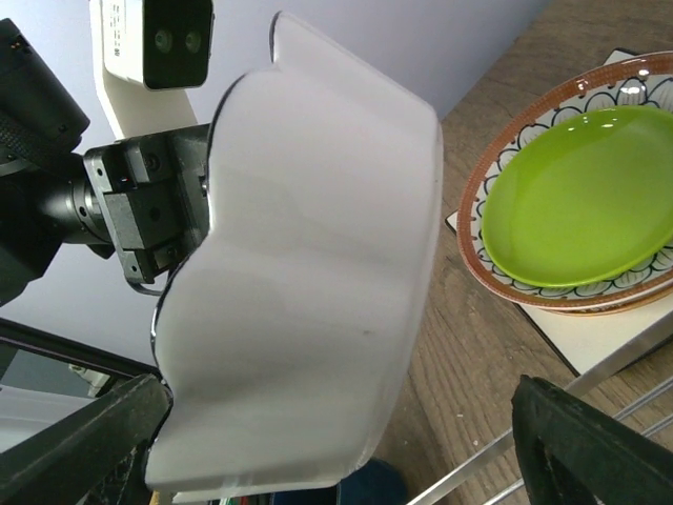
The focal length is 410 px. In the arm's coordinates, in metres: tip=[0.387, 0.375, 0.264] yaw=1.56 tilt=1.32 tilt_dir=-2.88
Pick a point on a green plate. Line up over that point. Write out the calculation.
Green plate: at (578, 209)
Spot straight below the gripper: (341, 400)
Offset right in the image ≈ 0.045 m
Offset up in the image ≈ 0.197 m
Image right, in the arm's axes = (cos(yaw), sin(yaw)) = (cos(1.56), sin(1.56)) = (0.011, 1.000)
Image up, in the arm's axes = (-sin(yaw), cos(yaw)) = (-1.000, 0.011)
Move = offset right × image right + offset up × image up = 0.045 × (0.011, 1.000) + 0.197 × (-1.000, 0.011) = (-0.197, 0.047) m
Goal = tip + move = (0.387, 0.375) + (-0.197, 0.047) = (0.190, 0.422) m
Length of the move = √((-0.197)² + 0.047²) = 0.203 m
Lined up before the move (within 0.02 m)? 0.203 ≥ 0.02, so no
